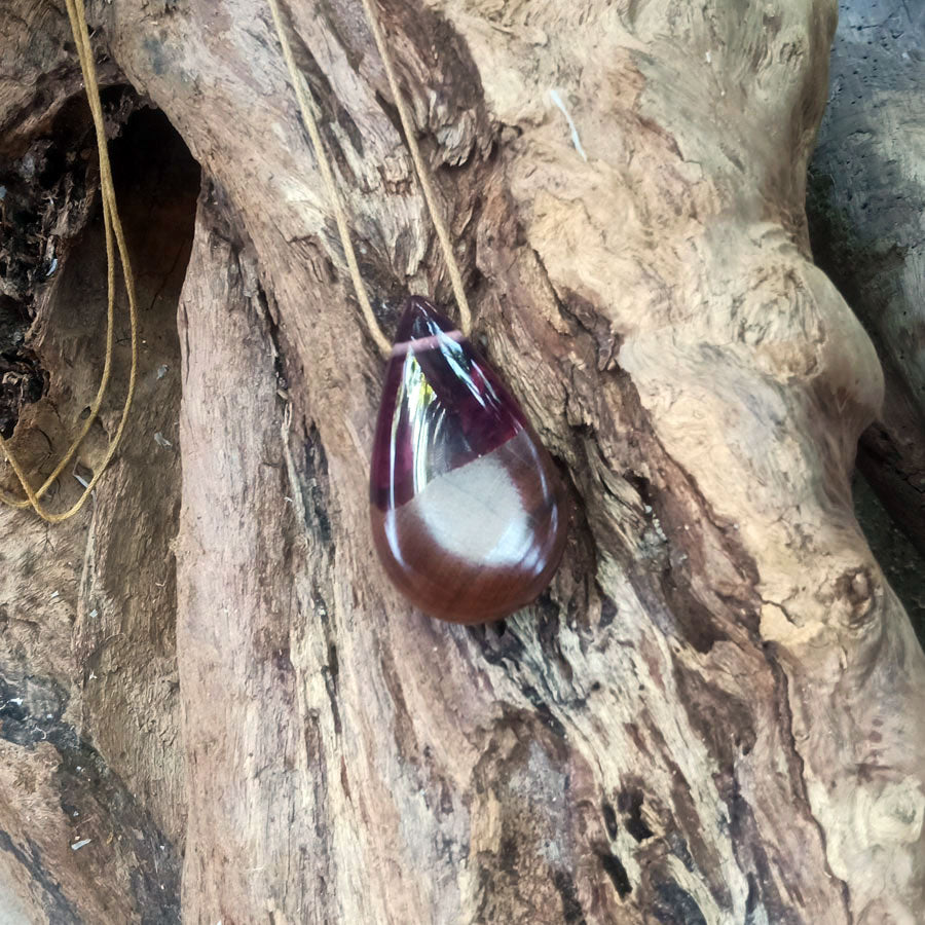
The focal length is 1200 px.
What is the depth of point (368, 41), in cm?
17.9
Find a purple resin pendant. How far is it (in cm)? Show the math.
Position in the image: (459, 478)
Opposite edges: (416, 296), (493, 617)
Span in the image = √((493 - 416)² + (617 - 296)²) = 330 px
Real span ≈ 4.4 cm
Distance = focal length · real span / span in the image = 1200 · 4.4 / 330 = 16.0 cm
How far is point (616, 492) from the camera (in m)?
0.163
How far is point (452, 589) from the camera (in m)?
0.158
